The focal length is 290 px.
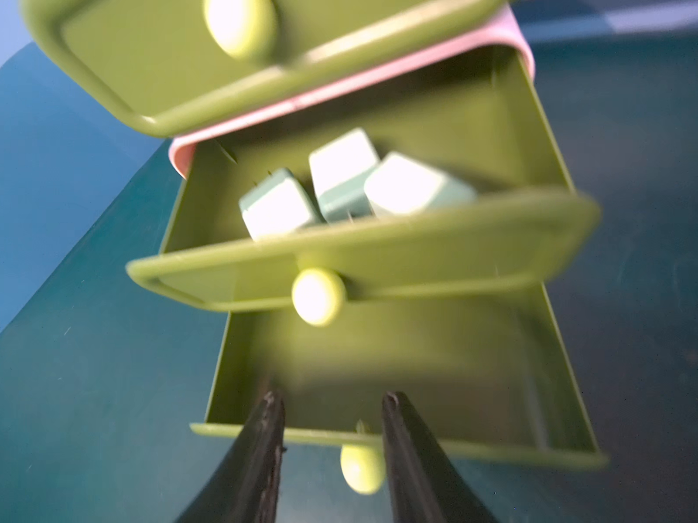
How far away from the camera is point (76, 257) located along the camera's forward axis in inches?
17.33

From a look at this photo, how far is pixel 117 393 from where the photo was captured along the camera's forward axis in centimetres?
27.6

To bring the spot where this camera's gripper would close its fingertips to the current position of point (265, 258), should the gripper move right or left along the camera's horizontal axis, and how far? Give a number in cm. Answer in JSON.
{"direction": "left", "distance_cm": 2.8}

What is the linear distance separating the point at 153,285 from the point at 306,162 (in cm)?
12.1

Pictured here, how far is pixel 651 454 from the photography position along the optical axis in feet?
0.513

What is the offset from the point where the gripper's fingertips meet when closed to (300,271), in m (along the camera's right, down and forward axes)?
(-0.015, -0.045, 0.039)

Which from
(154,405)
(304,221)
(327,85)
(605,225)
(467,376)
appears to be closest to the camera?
(327,85)

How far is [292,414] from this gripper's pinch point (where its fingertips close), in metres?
0.131

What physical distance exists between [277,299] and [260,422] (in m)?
0.086

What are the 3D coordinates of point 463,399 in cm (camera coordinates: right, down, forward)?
(6.7, 7.7, 18.4)

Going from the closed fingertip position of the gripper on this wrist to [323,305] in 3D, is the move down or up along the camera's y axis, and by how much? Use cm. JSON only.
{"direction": "up", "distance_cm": 3.1}

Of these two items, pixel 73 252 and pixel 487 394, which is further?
pixel 73 252

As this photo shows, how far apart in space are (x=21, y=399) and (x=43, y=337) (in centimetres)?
7.8

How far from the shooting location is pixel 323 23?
111 millimetres

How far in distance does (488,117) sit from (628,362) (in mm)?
146

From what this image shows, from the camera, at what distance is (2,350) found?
38.0 cm

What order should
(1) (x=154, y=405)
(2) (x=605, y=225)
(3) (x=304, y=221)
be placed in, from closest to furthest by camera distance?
(3) (x=304, y=221) → (2) (x=605, y=225) → (1) (x=154, y=405)

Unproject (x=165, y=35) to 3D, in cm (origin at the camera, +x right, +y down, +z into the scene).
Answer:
(-7.5, -8.6, 11.2)

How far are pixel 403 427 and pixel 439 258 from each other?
2.45 inches

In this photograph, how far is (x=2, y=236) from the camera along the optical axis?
1.313ft

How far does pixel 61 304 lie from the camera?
38.7 centimetres

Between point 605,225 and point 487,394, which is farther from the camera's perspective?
point 605,225

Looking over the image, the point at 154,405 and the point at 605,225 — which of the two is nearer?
the point at 605,225

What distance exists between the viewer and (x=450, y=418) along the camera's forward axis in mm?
181

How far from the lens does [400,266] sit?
129mm

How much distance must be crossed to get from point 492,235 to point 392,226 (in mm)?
35

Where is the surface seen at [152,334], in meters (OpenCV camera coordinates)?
(-0.214, 0.074, 0.300)
